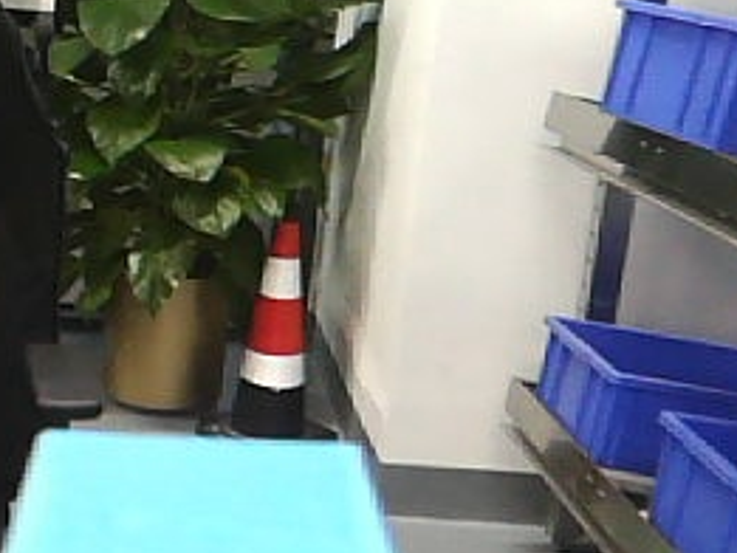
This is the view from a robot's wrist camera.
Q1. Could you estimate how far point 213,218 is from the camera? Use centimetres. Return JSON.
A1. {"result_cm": 283.4}

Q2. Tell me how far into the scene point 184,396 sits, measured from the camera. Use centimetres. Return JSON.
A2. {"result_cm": 310.5}

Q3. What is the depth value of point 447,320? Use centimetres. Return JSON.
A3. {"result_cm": 266.0}

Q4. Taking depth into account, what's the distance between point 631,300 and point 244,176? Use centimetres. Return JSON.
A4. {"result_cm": 81.2}

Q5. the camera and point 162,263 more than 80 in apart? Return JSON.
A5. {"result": true}

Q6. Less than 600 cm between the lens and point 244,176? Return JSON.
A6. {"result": true}

